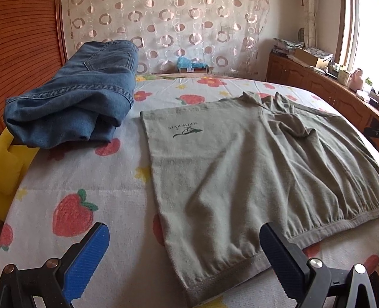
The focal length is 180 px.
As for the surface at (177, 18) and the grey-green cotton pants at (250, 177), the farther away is the surface at (177, 18).
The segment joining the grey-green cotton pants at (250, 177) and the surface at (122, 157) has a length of 5.5 inches.
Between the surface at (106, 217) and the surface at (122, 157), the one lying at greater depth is the surface at (122, 157).
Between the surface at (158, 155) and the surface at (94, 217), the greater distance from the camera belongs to the surface at (158, 155).
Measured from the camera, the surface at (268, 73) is 75.9 inches away.
